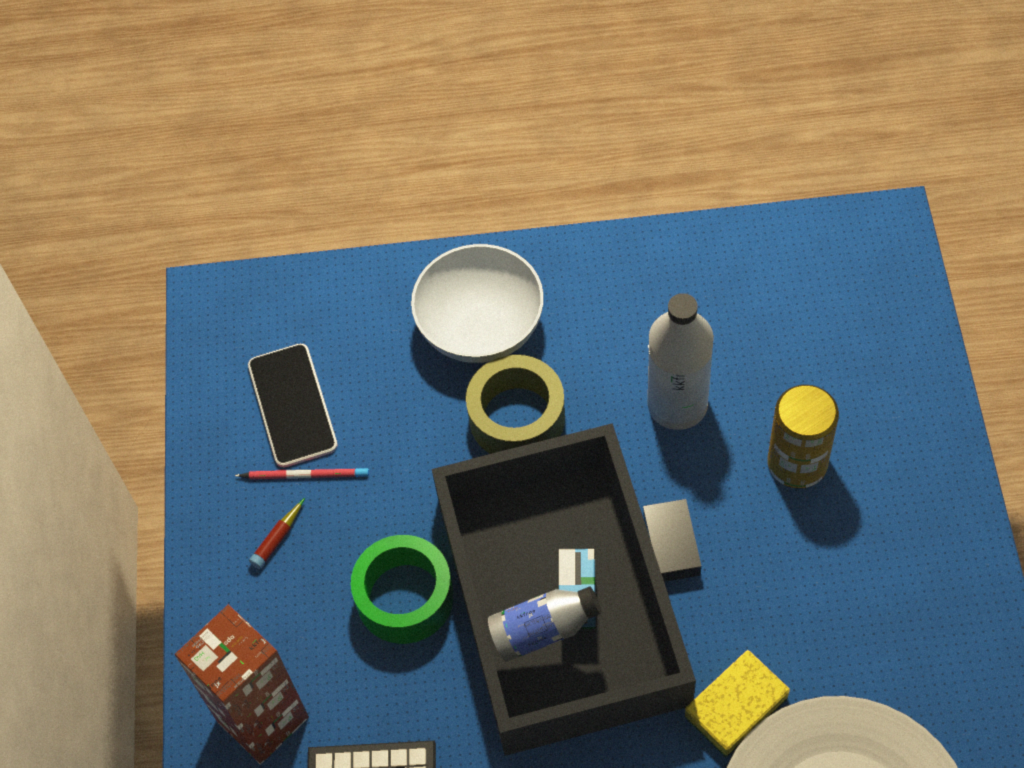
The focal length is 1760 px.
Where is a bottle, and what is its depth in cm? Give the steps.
Pixel: (541, 621)
Edges: (494, 640), (597, 599)
Span in pixels = √((597 − 494)² + (640 − 599)²) = 111 px
Physical span ≈ 11.1 cm
Distance = focal length × physical span / span in pixels = 1760 × 11.1 / 111 = 176.0 cm
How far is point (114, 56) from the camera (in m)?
3.118
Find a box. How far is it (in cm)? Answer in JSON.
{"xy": [243, 683], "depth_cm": 164.1}
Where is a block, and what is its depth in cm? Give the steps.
Pixel: (673, 539)
Edges: (663, 503), (681, 578)
Span in pixels = √((681 − 663)² + (578 − 503)²) = 77 px
Physical span ≈ 8.4 cm
Distance = focal length × physical span / span in pixels = 1760 × 8.4 / 77 = 192.0 cm
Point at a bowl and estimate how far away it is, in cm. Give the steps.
Pixel: (477, 302)
Edges: (412, 303), (542, 303)
Span in pixels = 542 − 412 = 130 px
Physical span ≈ 14.9 cm
Distance = focal length × physical span / span in pixels = 1760 × 14.9 / 130 = 201.7 cm
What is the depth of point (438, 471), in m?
1.869
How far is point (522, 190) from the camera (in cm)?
292.5
